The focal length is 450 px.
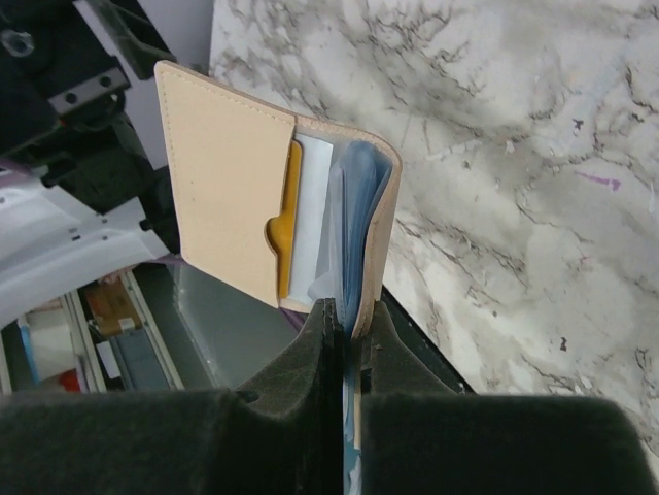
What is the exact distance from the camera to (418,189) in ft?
1.165

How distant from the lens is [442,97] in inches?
12.50

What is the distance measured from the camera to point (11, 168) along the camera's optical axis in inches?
13.90

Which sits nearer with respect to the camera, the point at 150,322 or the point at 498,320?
the point at 498,320

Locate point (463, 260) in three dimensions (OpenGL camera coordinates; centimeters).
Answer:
(10.2, -1.0, -32.9)

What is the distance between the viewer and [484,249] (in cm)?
31.1

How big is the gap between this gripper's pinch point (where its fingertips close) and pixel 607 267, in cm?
17.6

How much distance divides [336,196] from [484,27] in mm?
208

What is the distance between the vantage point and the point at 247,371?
771 mm

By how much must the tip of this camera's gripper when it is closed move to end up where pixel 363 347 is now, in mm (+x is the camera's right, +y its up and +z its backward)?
(-2, -3, 48)

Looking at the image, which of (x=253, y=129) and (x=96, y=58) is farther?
(x=96, y=58)

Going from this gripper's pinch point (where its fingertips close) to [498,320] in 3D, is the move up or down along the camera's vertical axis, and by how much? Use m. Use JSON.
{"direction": "down", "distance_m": 0.033}

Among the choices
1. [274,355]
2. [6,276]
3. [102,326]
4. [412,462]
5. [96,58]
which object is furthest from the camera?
[102,326]

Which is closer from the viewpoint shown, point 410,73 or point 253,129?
point 253,129

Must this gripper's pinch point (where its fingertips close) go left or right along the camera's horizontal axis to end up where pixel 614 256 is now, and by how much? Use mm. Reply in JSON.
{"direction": "right", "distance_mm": 151}

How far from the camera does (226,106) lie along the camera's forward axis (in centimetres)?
17.1

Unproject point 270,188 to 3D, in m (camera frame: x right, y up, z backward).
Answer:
(-0.022, 0.023, -0.176)

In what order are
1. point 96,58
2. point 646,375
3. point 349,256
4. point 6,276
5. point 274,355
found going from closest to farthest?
point 349,256
point 646,375
point 96,58
point 6,276
point 274,355

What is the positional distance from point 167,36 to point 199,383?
1.793 meters

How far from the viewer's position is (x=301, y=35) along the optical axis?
449mm

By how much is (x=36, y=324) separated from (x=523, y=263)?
2.597m

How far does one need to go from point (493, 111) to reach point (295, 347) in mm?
244

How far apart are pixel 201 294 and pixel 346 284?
816mm

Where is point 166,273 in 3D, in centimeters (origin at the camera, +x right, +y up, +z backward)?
(-94.6, -15.4, -271.0)

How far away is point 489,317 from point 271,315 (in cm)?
38.4

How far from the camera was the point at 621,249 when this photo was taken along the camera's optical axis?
0.764ft

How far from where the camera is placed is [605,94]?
0.739 feet
